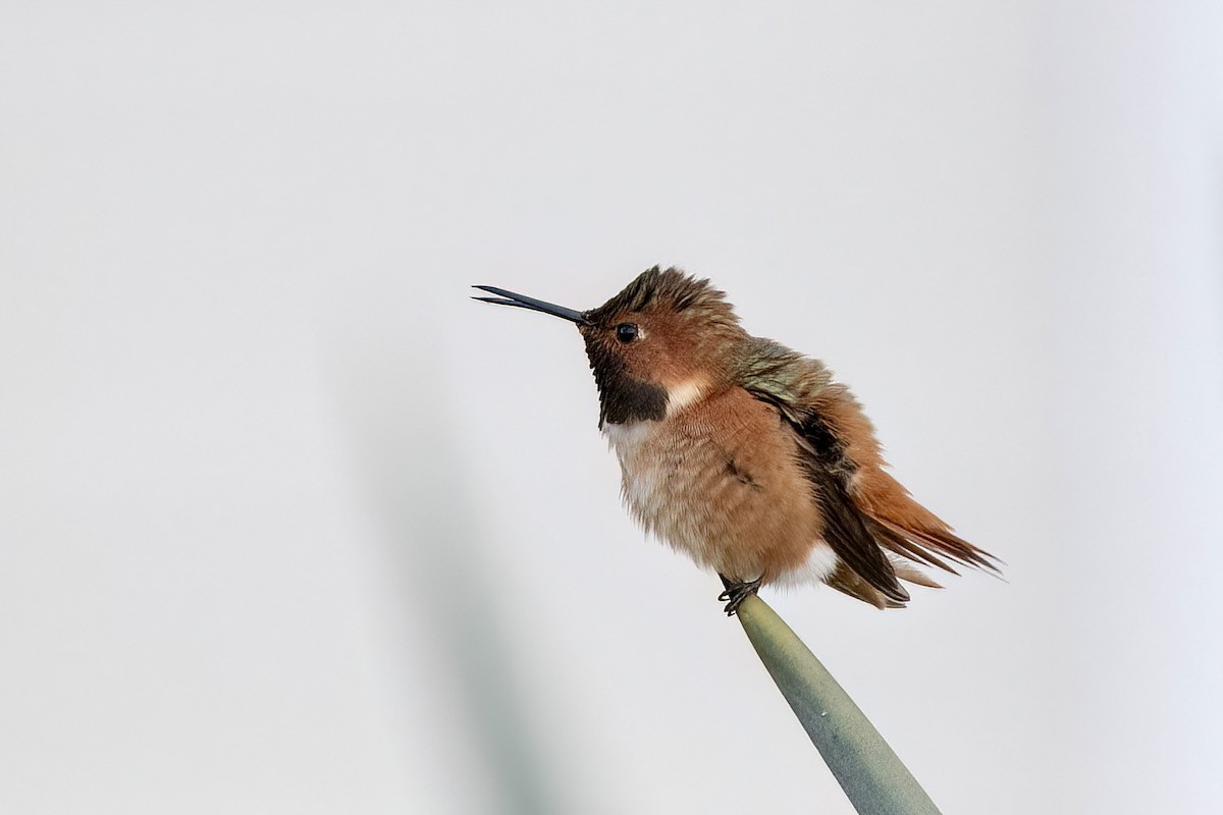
Q1. Nearer to camera: the hummingbird at x=750, y=449, or the point at x=194, y=541?
A1. the hummingbird at x=750, y=449

Q2. How much distance separates the camera from the point at x=66, y=470?
A2. 9.6 inches

Q3. What's the distance from my viewpoint to the point at x=65, y=171?
A3. 9.5 inches

Q4. what depth is the point at x=787, y=442 at
A4. 8.1 inches

Q5. Estimate how far the point at x=194, y=541 lies from the hummingbird at x=750, y=449 in the physical scene.
A5. 4.0 inches

Q6. Please estimate how far the point at x=787, y=442 lies from the point at x=66, y=470.
A6. 4.6 inches

